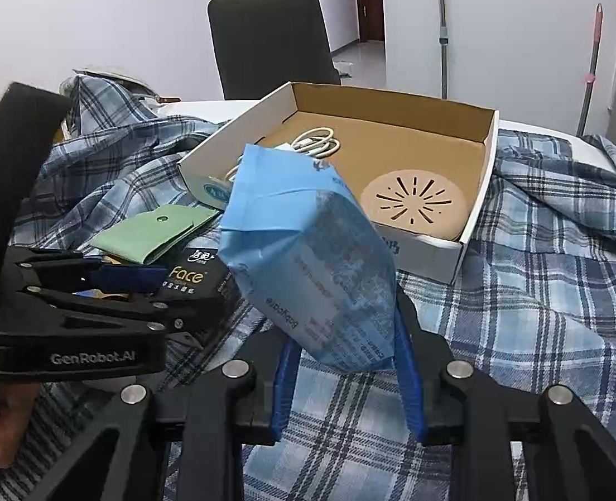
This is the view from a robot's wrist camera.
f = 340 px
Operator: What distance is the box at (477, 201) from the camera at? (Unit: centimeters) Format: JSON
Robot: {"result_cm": 19.4}
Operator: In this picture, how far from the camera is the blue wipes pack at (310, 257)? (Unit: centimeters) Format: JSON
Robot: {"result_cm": 8.0}
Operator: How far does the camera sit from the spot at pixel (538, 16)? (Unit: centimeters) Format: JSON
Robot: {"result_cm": 78.3}
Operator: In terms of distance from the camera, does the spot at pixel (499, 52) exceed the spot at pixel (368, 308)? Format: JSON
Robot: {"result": true}
